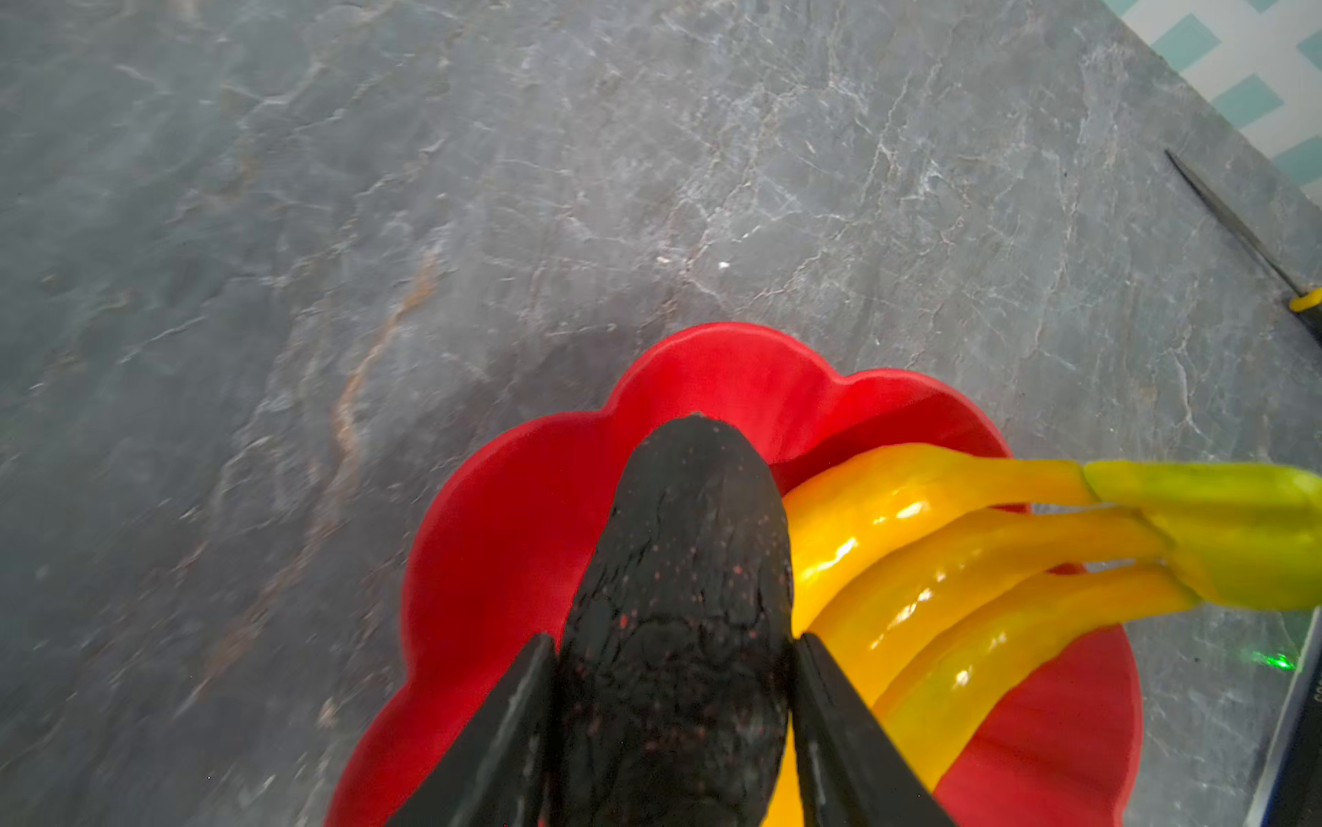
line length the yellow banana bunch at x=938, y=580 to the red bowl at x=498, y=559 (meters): 0.145
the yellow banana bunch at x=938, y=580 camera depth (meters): 0.154
